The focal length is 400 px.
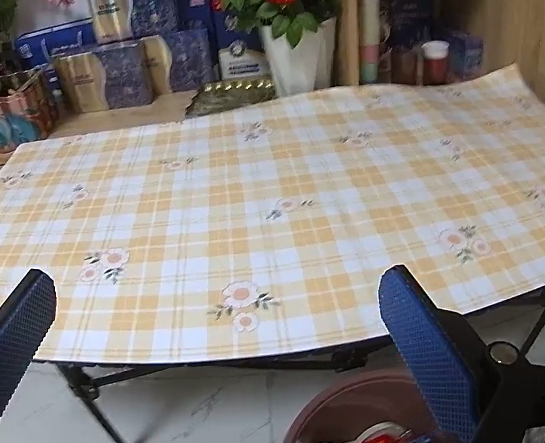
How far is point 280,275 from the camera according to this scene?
453 mm

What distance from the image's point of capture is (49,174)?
0.651 metres

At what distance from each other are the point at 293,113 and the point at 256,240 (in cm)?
37.5

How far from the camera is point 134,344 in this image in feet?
1.253

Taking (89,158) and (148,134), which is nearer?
(89,158)

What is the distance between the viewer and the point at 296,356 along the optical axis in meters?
0.382

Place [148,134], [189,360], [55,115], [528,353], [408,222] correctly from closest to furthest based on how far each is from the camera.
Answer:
[189,360], [408,222], [148,134], [528,353], [55,115]

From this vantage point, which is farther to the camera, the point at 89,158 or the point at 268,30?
the point at 268,30

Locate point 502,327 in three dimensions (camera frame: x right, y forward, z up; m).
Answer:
(0.601, 0.900, -0.293)

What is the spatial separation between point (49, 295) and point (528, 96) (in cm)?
103.9

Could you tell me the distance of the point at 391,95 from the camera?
0.818 metres

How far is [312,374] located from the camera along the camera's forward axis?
0.871 metres

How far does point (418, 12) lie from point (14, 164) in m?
1.117

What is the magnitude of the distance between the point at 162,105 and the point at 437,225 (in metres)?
0.722

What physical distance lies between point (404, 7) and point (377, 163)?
65.1 cm

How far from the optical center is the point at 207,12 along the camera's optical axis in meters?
0.922

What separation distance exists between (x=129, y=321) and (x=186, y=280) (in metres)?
0.082

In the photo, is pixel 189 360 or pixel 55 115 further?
pixel 55 115

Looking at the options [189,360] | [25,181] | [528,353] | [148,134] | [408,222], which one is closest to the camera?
[189,360]

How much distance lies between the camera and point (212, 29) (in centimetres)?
95.3

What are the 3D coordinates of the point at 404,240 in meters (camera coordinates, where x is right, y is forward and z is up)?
(0.164, 0.484, -0.027)

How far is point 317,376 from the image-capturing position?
0.869 meters

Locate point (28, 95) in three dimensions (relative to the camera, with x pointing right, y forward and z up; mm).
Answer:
(-559, 770, 277)
